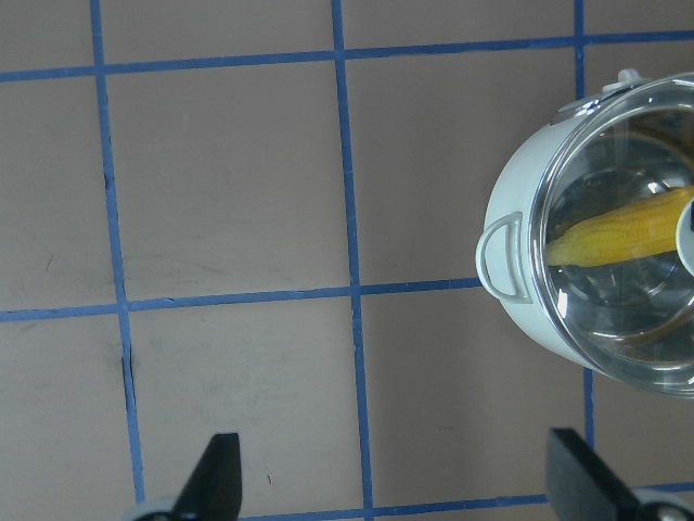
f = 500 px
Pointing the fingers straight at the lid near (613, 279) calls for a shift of 23.4 centimeters to the right and 0.8 centimeters up.
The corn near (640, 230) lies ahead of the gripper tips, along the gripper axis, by 26.8 centimeters.
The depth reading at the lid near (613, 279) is 47.0 centimeters.
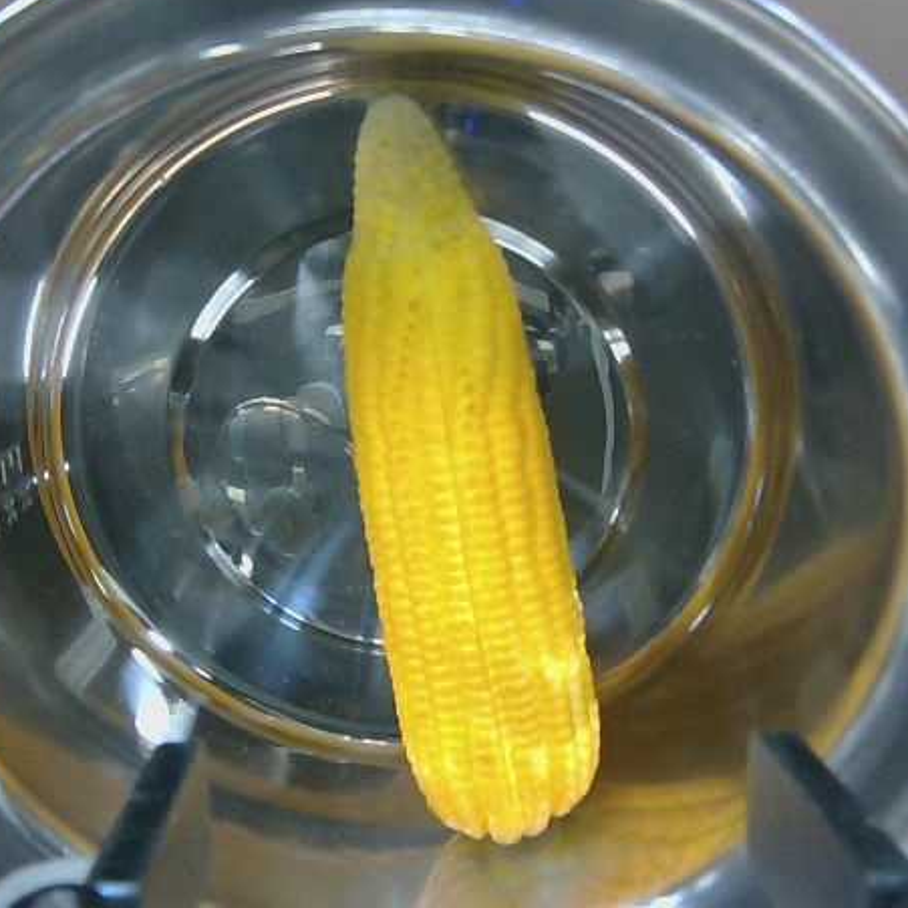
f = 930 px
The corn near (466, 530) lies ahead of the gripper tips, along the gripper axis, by 4.6 centimeters.
